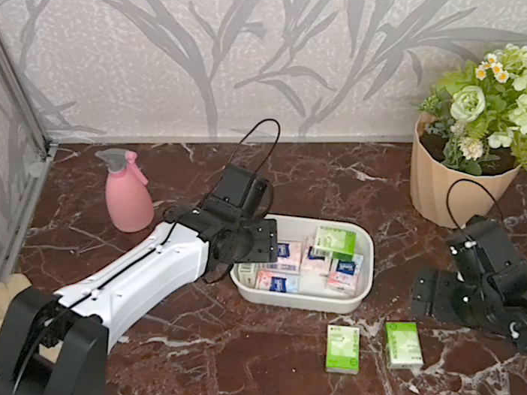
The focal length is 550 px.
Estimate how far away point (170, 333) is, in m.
0.942
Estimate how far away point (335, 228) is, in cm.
100.8
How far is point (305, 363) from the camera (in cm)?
91.0
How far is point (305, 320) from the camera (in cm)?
95.9
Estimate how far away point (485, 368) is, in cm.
90.6
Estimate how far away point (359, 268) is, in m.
0.994
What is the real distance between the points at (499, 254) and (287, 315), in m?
0.452
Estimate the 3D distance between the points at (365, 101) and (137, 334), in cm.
66.5
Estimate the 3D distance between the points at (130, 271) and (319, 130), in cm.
77.5
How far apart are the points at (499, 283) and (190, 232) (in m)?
0.345
